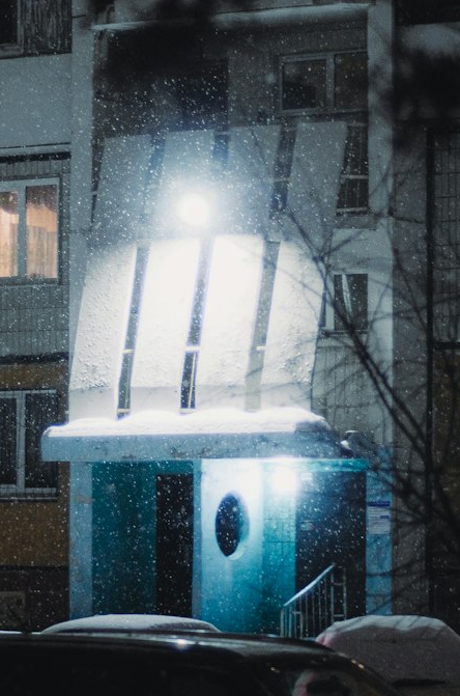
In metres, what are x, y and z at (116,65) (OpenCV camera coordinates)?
(-1.51, -3.76, 29.27)

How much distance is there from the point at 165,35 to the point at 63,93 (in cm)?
160

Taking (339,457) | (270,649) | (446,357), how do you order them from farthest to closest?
(339,457) → (270,649) → (446,357)

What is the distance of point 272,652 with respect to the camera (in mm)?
12658

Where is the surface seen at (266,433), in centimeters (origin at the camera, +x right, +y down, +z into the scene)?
(44, 101, 2601)

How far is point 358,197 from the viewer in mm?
27804

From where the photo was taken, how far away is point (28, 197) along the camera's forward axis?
30.0 metres

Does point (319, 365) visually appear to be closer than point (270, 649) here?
No

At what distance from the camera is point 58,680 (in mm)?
12869

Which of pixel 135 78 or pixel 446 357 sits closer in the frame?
pixel 446 357

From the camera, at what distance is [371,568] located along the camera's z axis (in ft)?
89.2

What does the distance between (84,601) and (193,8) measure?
8.01 m

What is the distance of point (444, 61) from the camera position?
1061cm

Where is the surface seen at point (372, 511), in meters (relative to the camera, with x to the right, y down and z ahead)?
(1.73, 1.99, 26.75)

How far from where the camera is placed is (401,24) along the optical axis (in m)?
27.8

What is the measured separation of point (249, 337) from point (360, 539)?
325 centimetres

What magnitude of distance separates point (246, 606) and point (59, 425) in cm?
336

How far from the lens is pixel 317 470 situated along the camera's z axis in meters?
28.3

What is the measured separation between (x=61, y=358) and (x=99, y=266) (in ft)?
6.03

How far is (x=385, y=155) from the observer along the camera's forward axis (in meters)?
27.1

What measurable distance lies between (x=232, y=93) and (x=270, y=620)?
6.87 meters

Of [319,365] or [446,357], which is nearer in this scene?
[446,357]

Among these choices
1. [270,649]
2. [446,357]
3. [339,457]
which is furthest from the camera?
[339,457]
